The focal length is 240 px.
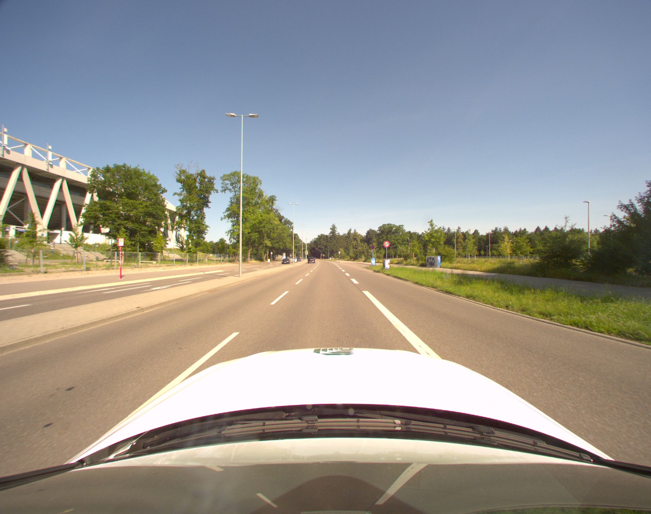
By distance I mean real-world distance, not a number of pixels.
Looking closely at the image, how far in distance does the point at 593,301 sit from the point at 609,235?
29.3 ft

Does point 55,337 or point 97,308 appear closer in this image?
point 55,337

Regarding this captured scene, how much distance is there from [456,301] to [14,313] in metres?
14.1

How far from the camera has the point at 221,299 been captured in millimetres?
9149

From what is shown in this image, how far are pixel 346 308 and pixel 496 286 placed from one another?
24.0 feet

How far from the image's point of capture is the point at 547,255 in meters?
16.0

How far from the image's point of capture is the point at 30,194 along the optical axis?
54.9m

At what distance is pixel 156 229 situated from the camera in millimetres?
54123

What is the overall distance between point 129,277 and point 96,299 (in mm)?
11772

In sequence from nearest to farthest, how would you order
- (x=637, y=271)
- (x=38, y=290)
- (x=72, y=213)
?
1. (x=637, y=271)
2. (x=38, y=290)
3. (x=72, y=213)

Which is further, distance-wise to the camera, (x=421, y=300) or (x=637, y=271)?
(x=637, y=271)

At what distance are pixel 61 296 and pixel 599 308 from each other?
65.1 feet

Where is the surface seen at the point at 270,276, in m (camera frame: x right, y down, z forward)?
(-4.74, 1.66, 19.51)

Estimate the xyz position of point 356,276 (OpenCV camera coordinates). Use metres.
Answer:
(2.04, 1.60, 18.75)

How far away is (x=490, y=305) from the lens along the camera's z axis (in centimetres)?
778

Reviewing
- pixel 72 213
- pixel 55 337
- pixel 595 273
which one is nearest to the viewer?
pixel 55 337

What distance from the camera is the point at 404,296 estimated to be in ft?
30.9

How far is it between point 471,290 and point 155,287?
15867 mm

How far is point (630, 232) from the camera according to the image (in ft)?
38.8

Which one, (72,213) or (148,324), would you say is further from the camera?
(72,213)

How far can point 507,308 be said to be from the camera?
7.31 m

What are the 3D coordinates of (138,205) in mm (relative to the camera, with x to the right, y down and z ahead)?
(-35575, -9183, 45167)

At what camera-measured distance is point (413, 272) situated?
1969cm
